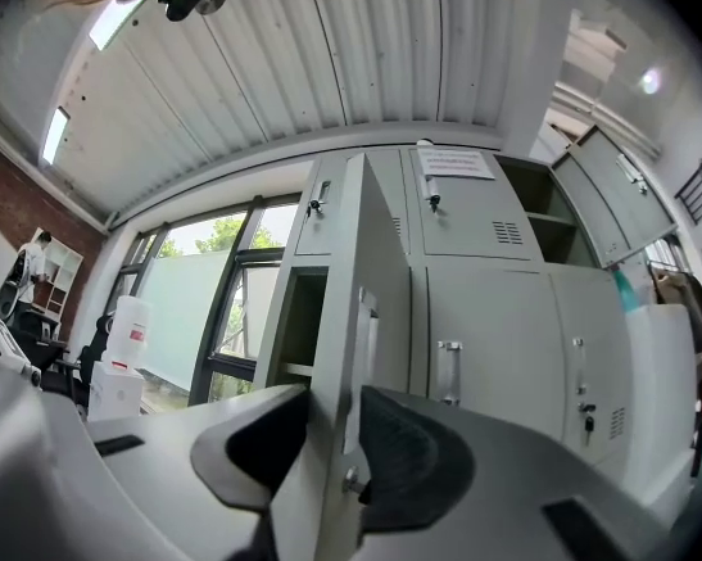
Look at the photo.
distance camera to the point at 263,325 (feet): 4.0
the point at 275,143 depth value (feet): 4.8
point-to-point distance the point at 256,239–the point at 159,222 (feet): 6.5
lens-to-point at 221,360 distance (feet): 3.5
